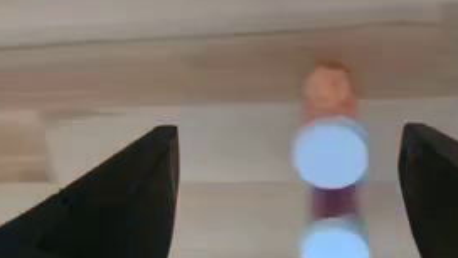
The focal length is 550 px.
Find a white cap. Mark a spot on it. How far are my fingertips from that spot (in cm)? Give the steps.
Where the fingertips would meet: at (289, 147), depth ≈ 10.9 cm
White cap: at (329, 147), depth ≈ 19.4 cm
Forward = object depth - fingertip depth = 19.4 - 10.9 = 8.5 cm
Right of the fingertips ≈ 2.2 cm
Down from the fingertips ≈ 1.5 cm
Distance = √(forward² + right² + down²) = √(8.5² + 2.2² + 1.5²) = 8.9 cm
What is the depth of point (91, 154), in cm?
27.6
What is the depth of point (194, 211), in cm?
28.0
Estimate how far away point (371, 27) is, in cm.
23.0
